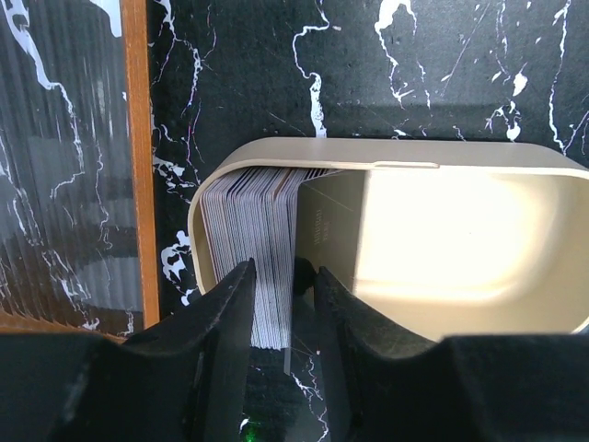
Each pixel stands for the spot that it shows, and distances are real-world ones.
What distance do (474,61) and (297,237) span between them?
11.1 cm

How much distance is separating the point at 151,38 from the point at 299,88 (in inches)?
2.93

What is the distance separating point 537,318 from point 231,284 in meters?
0.173

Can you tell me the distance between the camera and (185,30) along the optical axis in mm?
167

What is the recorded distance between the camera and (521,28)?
14.9 centimetres

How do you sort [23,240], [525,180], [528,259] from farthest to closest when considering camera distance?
[23,240] → [528,259] → [525,180]

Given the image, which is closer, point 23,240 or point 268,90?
point 268,90

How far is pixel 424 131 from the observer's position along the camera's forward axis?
0.573ft

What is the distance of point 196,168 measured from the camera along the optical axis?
0.659 ft

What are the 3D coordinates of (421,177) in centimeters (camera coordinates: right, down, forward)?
(6.7, -2.3, 18.1)

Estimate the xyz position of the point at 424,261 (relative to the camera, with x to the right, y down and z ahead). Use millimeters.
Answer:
(78, 21, 205)

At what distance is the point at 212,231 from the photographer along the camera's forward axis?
149 millimetres

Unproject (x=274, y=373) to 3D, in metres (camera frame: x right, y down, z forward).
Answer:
(-0.010, 0.116, 0.279)

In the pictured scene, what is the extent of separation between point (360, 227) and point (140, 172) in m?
0.114

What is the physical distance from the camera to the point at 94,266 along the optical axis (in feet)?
0.812

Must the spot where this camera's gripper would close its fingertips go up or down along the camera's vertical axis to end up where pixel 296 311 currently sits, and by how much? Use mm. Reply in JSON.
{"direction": "down", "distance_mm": 21}

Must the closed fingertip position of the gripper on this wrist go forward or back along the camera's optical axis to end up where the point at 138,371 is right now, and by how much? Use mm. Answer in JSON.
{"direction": "back", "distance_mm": 109}

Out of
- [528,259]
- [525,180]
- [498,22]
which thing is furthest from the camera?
[528,259]

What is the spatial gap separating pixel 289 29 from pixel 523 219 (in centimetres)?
15.0

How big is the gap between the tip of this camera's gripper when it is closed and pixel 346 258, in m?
0.042

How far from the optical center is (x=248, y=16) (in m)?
0.160

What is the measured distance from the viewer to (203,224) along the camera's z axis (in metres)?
0.149

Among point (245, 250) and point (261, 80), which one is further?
point (261, 80)

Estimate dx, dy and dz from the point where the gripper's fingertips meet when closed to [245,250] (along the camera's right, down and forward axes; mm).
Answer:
(-16, -8, 2)

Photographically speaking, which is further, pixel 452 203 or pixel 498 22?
pixel 452 203

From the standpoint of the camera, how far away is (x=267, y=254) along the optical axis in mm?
150

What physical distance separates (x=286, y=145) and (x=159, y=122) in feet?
0.245
